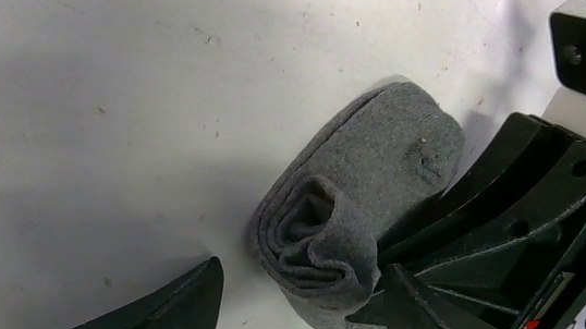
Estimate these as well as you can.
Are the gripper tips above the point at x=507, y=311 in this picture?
yes
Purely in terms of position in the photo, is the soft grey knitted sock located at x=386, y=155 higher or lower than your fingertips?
higher
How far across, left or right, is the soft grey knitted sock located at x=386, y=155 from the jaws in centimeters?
right: 3.3
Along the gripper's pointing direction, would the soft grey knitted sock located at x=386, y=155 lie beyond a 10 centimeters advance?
no
